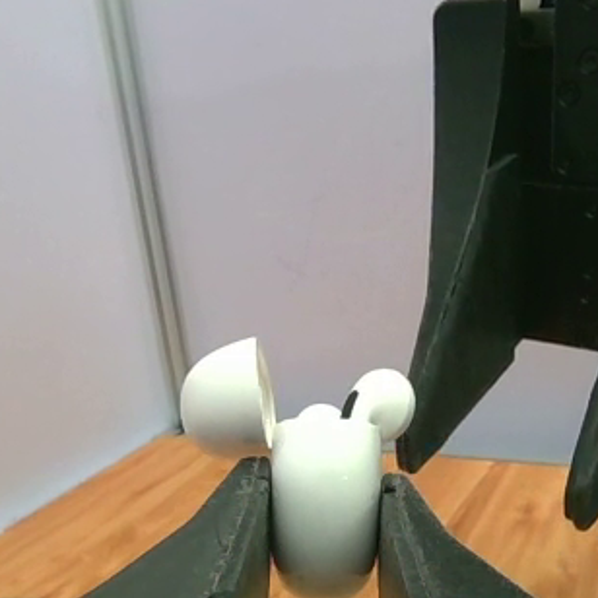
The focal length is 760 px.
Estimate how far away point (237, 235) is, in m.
0.972
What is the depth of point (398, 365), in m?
0.931
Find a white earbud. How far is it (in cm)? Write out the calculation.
Position in the image: (383, 398)
Edge pixels: (356, 383), (410, 420)
Size in the image = √((410 - 356)² + (420 - 383)²) = 65 px
Physical size ≈ 1.4 cm
Distance = focal length × physical size / size in the image = 760 × 1.4 / 65 = 16.4 cm
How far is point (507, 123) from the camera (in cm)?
19.6
